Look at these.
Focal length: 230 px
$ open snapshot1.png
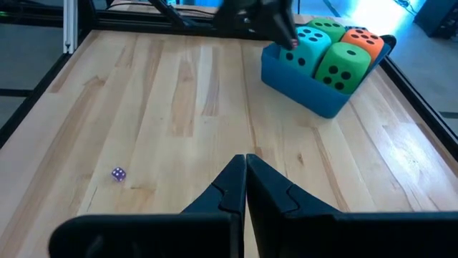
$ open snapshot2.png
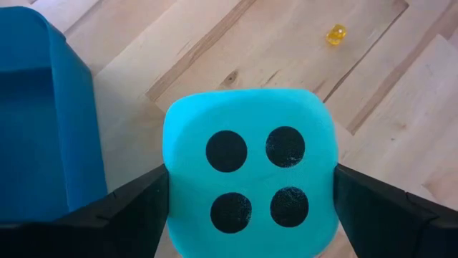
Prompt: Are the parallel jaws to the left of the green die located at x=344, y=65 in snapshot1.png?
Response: yes

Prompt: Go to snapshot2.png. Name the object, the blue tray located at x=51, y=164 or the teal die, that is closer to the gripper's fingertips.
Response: the teal die

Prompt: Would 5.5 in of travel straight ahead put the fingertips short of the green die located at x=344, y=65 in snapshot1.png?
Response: yes

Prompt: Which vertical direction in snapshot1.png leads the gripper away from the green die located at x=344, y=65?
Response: down

